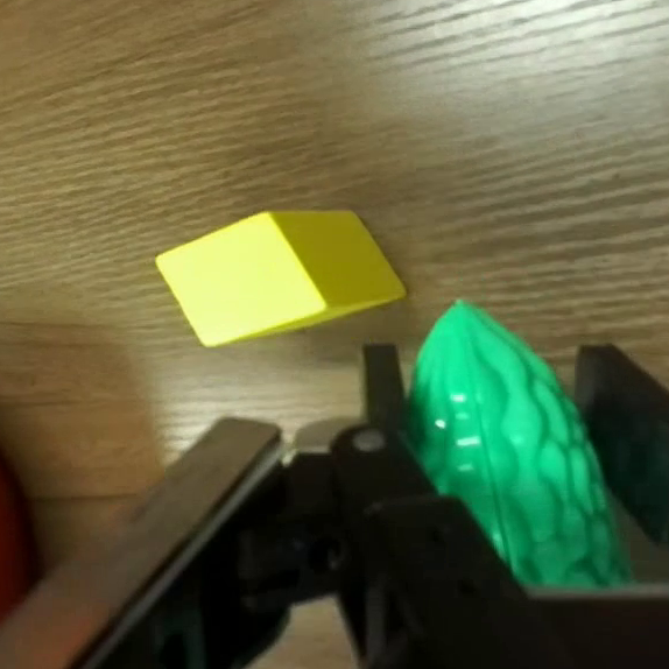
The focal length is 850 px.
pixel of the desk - (12,110)
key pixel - Can't see any key.
